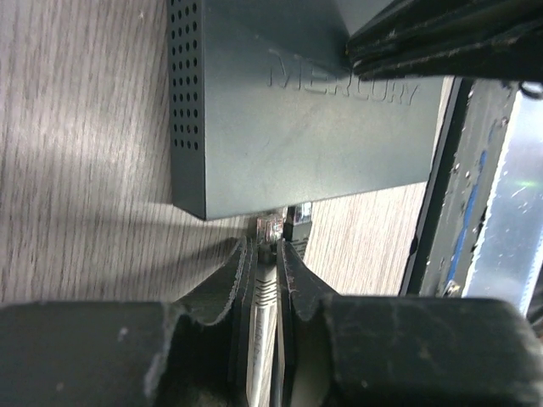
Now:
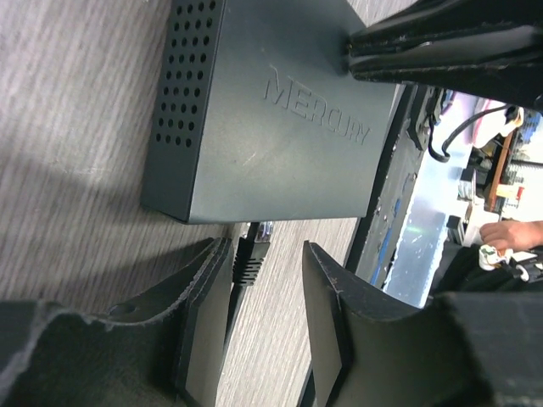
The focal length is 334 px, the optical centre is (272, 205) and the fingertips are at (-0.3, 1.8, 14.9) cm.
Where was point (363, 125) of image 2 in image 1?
[408, 83]
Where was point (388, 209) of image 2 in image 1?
[470, 165]
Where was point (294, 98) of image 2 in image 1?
[307, 76]
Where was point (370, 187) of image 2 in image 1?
[432, 146]
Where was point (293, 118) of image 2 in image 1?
[310, 96]
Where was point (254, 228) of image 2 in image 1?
[291, 212]
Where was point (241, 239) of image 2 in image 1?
[283, 223]
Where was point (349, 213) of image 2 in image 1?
[404, 179]
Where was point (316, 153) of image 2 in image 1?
[347, 127]
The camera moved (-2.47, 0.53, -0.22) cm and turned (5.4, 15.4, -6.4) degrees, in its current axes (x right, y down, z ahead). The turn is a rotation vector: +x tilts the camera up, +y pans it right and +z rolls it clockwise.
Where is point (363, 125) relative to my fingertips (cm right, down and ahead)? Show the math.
In image 1: (408, 83)
Lens distortion: small
Without the rotation = (408, 83) rotated by (-5.4, -15.4, 6.4) degrees = (319, 134)
Disparity in x = 319 − 363 = -44 px
Pixels from centre = 319 − 272 = 47 px
Depth = (focal length × move right − pixels from centre × move ahead) / disparity = (334 × (-2.47) − 47 × (-0.22)) / (-44) = (-824.98 − (-10.34)) / (-44) = -814.64 / (-44) = 18.5 cm
Right of the camera = (x − centre x) × depth / focal length = (363 − 272) × 18.5 / 334 = 5.0 cm
Down from the camera = (y − centre y) × depth / focal length = (125 − 205) × 18.5 / 334 = -4.4 cm
Offset = (right, down, depth) − fingertips = (5.0, -4.4, 18.5) − (-0.3, 1.8, 14.9) = (5.3, -6.2, 3.6) cm
Between the fingers? no
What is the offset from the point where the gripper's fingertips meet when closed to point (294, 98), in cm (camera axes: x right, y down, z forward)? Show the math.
In image 1: (307, 76)
Lens distortion: small
Without the rotation = (307, 76) rotated by (-5.4, -15.4, 6.4) degrees = (229, 110)
Disparity in x = 229 − 294 = -65 px
Pixels from centre = 229 − 272 = -43 px
Depth = (focal length × move right − pixels from centre × move ahead) / disparity = (334 × (-2.47) − (-43) × (-0.22)) / (-65) = (-824.98 − 9.46) / (-65) = -834.44 / (-65) = 12.8 cm
Right of the camera = (x − centre x) × depth / focal length = (294 − 272) × 12.8 / 334 = 0.8 cm
Down from the camera = (y − centre y) × depth / focal length = (98 − 205) × 12.8 / 334 = -4.1 cm
Offset = (right, down, depth) − fingertips = (0.8, -4.1, 12.8) − (-0.3, 1.8, 14.9) = (1.1, -5.9, -2.1) cm
Between the fingers? no
